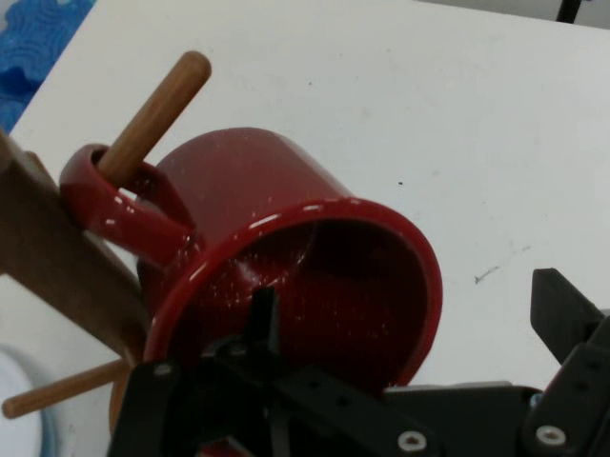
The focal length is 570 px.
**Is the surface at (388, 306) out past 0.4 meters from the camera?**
no

